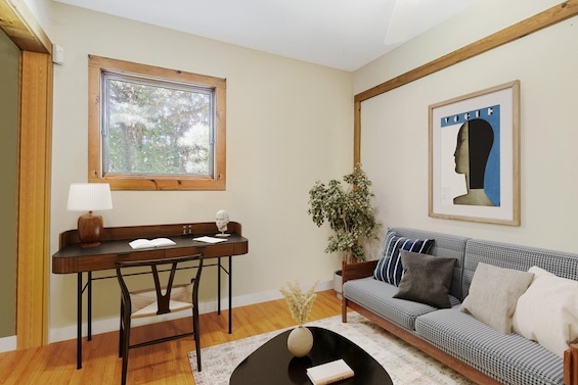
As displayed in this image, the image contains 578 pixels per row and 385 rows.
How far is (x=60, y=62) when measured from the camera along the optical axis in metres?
2.61

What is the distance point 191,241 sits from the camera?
2.76 metres

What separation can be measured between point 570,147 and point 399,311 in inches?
66.4

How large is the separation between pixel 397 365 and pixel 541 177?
177cm

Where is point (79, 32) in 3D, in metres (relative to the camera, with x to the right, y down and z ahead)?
(-1.90, -1.46, 2.70)

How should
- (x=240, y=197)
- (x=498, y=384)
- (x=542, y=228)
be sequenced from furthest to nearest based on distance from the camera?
(x=240, y=197) → (x=542, y=228) → (x=498, y=384)

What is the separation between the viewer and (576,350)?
1.31 m

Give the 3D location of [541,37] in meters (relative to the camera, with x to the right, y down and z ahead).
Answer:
(1.89, -1.16, 2.11)

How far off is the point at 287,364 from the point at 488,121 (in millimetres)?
2452

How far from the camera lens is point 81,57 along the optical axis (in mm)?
2700

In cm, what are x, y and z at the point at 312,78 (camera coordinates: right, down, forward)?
(31, -150, 378)

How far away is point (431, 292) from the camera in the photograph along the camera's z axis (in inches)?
91.1

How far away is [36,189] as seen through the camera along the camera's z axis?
2508mm

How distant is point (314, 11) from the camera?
8.79ft

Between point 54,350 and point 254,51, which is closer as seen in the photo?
point 54,350

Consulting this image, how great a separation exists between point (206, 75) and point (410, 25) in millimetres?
2094

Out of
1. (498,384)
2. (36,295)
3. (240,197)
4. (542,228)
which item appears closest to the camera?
(498,384)

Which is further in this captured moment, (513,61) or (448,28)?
(448,28)

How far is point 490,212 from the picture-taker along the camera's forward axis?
2.45 meters

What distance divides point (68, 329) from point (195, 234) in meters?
1.32

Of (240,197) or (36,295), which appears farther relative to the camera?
(240,197)

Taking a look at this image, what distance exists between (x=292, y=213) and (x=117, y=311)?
205cm

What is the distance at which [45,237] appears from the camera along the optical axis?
8.39 feet
